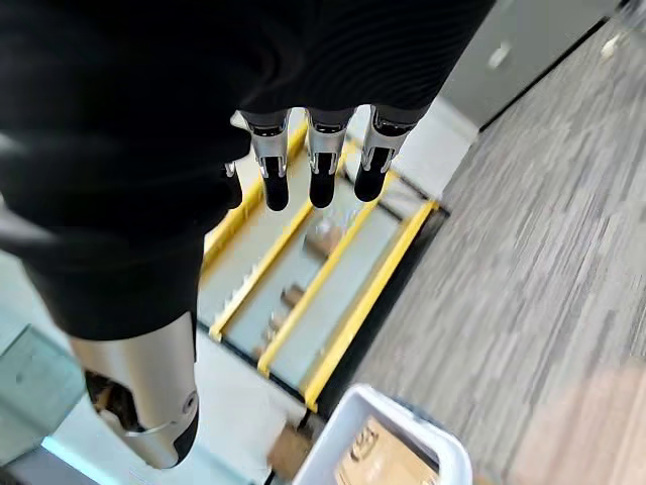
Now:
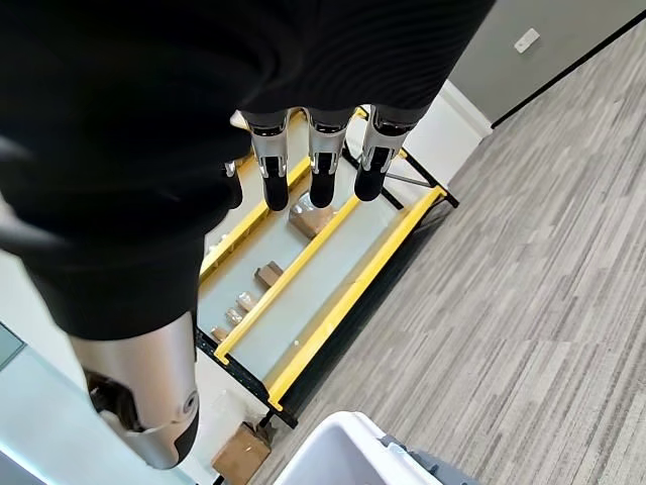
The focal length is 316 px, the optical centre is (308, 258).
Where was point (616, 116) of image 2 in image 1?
[568, 135]
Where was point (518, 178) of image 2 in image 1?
[495, 190]
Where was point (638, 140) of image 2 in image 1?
[579, 160]
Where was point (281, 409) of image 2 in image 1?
[316, 410]
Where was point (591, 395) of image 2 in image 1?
[527, 370]
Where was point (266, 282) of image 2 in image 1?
[292, 301]
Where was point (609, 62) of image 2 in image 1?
[568, 75]
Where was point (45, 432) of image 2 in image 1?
[125, 446]
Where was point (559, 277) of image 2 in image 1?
[516, 282]
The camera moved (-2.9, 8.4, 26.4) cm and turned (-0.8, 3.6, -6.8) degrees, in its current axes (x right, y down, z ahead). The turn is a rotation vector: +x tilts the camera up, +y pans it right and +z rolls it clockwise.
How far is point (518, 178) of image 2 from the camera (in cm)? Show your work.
In image 1: (495, 190)
Lens distortion: small
Corrected for the turn = (495, 190) rotated by (0.8, -3.6, 6.8) degrees = (476, 209)
Parallax in x = 476 − 518 = -42 px
Pixels from centre = 476 − 308 = 168 px
Depth = (focal length × move right − pixels from centre × move ahead) / parallax = (316 × (-2.9) − 168 × 26.4) / (-42) = (-916.4 − 4435.2) / (-42) = -5351.6 / (-42) = 127.4 cm
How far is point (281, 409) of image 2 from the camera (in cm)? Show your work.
In image 1: (316, 410)
Lens distortion: small
Corrected for the turn = (316, 410) rotated by (0.8, -3.6, 6.8) degrees = (278, 404)
Parallax in y = 404 − 409 = -5 px, too small to triangulate
Estimated depth ≈ 139.0 cm
